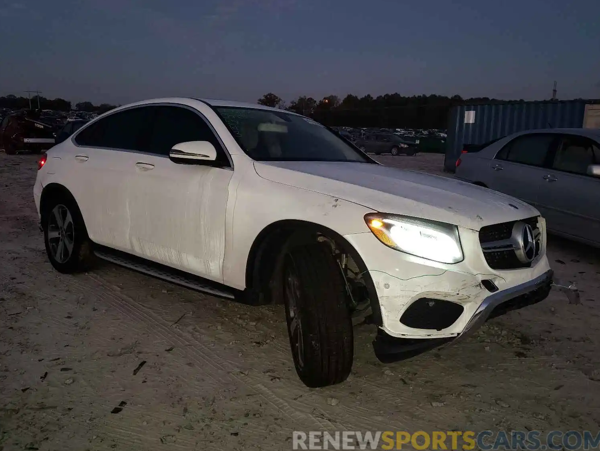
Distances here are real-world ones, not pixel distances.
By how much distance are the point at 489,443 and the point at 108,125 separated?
3.77 meters

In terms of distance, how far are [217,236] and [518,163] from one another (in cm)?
493

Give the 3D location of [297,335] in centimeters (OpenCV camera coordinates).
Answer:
(-1, 61, 272)

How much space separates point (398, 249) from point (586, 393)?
1.45 m

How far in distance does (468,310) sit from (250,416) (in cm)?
121

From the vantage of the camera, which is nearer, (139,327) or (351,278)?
(351,278)

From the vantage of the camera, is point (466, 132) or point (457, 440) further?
point (466, 132)

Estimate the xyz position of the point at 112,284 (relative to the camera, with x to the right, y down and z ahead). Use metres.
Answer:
(-1.68, 0.53, 4.40)

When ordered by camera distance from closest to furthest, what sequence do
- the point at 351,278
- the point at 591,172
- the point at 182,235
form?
the point at 351,278 < the point at 182,235 < the point at 591,172

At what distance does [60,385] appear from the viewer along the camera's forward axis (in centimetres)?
272

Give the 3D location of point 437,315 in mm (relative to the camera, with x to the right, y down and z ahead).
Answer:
(672, 439, 2388)

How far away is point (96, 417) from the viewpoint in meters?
2.44

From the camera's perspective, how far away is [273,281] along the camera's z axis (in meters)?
3.03

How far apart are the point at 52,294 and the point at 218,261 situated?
6.10 feet

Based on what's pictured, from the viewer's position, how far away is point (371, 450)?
2258mm

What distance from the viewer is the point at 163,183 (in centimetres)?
346

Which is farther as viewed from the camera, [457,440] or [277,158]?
[277,158]

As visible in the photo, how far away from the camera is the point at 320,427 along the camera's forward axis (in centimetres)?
242

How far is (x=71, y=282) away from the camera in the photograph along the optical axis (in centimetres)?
442

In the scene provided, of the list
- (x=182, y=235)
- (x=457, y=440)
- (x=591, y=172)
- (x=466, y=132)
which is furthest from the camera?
(x=466, y=132)

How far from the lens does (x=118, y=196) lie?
3.80 m

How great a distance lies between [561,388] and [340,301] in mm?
1419

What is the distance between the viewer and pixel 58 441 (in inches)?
88.3
